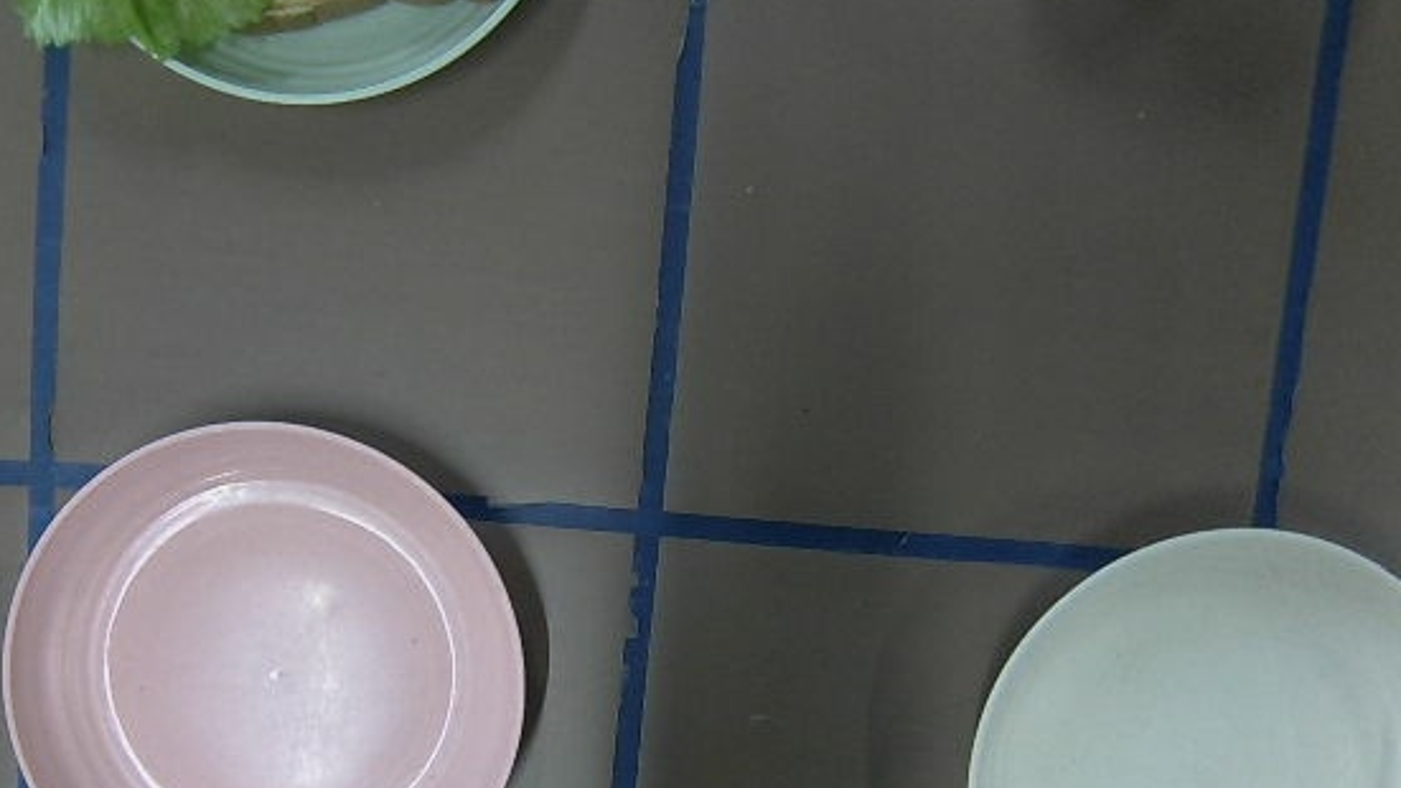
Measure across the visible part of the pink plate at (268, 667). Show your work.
Physical size ≈ 20.2 cm
Opposite edges: (3, 681), (522, 681)
Apparent size = 522 − 3 = 519 px
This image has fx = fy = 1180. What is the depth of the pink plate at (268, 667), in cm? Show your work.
Distance from the camera = focal length × physical size / apparent size = 1180 × 20.2 / 519 = 45.9 cm
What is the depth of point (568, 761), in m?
0.48
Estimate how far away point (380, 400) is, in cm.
46.9
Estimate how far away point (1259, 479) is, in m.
0.47
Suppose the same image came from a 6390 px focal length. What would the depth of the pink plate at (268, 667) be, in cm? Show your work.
Distance from the camera = focal length × physical size / apparent size = 6390 × 20.2 / 519 = 248.7 cm
